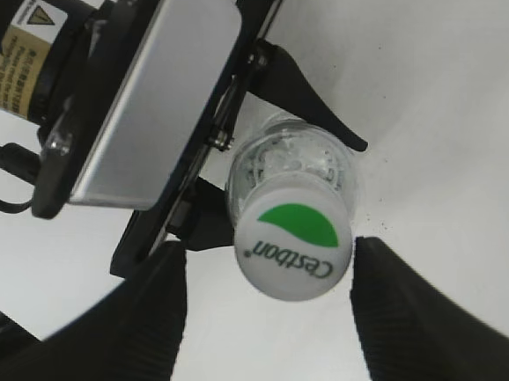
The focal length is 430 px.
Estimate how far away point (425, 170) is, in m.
0.281
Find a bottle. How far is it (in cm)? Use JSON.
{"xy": [291, 186], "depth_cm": 11.3}
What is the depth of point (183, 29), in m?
0.110
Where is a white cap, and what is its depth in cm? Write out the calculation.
Position in the image: (293, 242)
Edge pixels: (236, 253), (352, 233)
Apparent size = √((352 − 236)² + (253 − 233)²) = 118 px
True size ≈ 3.1 cm
Depth = focal length × true size ÷ apparent size = 430 × 3.1 ÷ 118 = 11.3 cm
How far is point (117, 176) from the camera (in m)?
0.118
